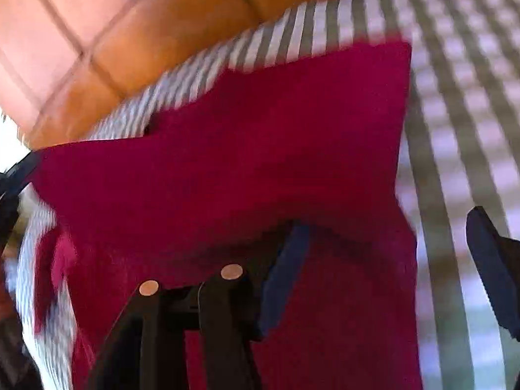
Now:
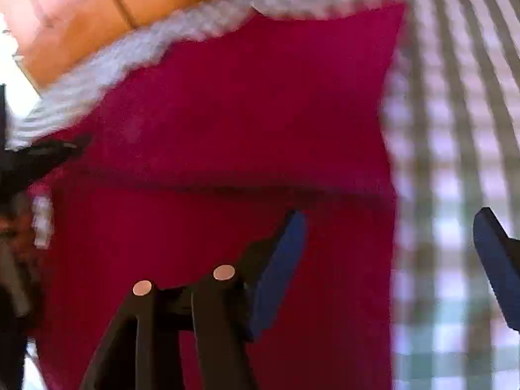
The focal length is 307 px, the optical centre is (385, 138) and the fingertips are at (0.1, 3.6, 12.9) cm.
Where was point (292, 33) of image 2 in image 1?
[280, 82]
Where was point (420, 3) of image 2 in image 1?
[404, 24]
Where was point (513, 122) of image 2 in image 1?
out of view
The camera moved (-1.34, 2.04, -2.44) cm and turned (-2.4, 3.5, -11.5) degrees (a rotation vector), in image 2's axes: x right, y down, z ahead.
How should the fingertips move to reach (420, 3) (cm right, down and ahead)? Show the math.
Same point in image 1: (404, 24)
Lens distortion: significant, but it mostly cancels in the depth
With the camera's turn undone = (404, 24) rotated by (2.4, -3.5, 11.5) degrees = (409, 14)
Disparity in x = 409 − 420 = -11 px
Pixels from centre = 409 − 385 = 24 px
Depth = (focal length × move right − pixels from centre × move ahead) / disparity = (307 × (-1.34) − 24 × (-2.44)) / (-11) = (-411.38 − (-58.56)) / (-11) = -352.82 / (-11) = 32.1 cm
Right of the camera ≈ 3.8 cm
Down from the camera ≈ -15.2 cm
Offset = (right, down, depth) − fingertips = (3.8, -15.2, 32.1) − (0.1, 3.6, 12.9) = (3.7, -18.8, 19.2) cm
Would the fingertips close on that exact spot? no
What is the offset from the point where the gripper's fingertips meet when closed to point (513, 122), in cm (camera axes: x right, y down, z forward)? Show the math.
Same point in image 1: out of view, so can't triangulate
Depth ≈ 21.3 cm
Right of the camera ≈ 9.4 cm
Down from the camera ≈ -1.2 cm
Offset = (right, down, depth) − fingertips = (9.4, -1.2, 21.3) − (0.1, 3.6, 12.9) = (9.3, -4.8, 8.4) cm
Would the fingertips close on that exact spot? no
